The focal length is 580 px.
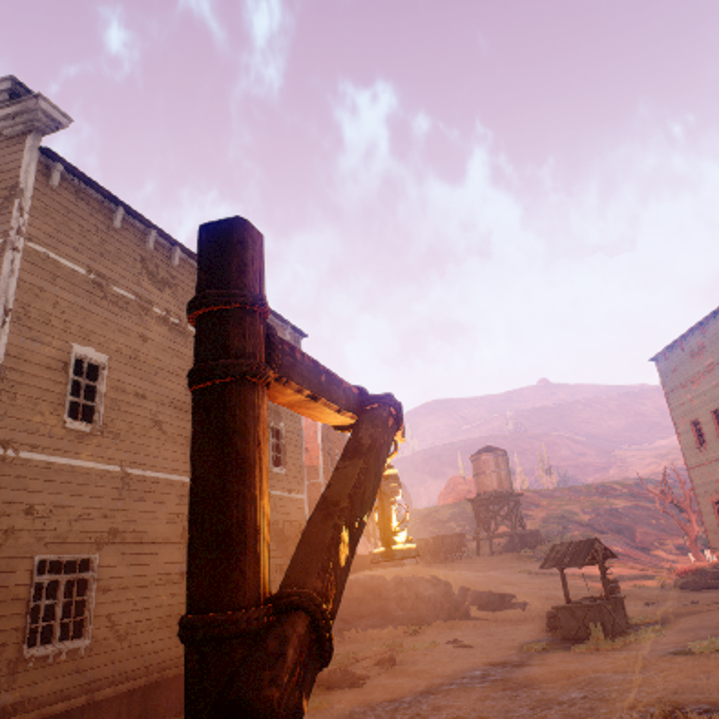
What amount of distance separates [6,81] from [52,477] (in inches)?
330

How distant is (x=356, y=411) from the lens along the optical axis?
2.54m

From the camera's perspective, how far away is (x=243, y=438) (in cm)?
165

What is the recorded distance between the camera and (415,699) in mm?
11814

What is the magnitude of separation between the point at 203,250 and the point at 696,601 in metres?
23.0

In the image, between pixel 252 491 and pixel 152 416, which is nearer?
pixel 252 491

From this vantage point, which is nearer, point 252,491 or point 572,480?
point 252,491

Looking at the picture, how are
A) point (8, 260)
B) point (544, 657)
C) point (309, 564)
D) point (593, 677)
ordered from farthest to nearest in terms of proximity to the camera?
point (544, 657) > point (8, 260) > point (593, 677) > point (309, 564)

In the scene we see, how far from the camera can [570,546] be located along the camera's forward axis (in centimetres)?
1628

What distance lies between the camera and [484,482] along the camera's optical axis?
3797 cm

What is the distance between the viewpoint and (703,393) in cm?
2654

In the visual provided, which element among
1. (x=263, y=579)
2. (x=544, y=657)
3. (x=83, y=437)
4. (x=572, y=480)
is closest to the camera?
(x=263, y=579)

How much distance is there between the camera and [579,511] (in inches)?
1934

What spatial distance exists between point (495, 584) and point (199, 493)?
25.6 metres

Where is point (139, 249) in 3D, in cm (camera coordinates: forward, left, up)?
(1525, 535, 281)

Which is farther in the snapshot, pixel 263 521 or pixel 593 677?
pixel 593 677

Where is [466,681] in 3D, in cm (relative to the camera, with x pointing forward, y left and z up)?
(1265, -232, -668)

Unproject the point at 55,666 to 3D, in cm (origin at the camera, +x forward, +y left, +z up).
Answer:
(1132, 505, -518)

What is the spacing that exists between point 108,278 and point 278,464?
10.1 metres

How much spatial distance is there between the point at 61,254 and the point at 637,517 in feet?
159

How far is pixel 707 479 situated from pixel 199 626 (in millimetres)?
31444

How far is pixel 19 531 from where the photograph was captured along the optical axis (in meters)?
11.1

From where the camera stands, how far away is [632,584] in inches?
968
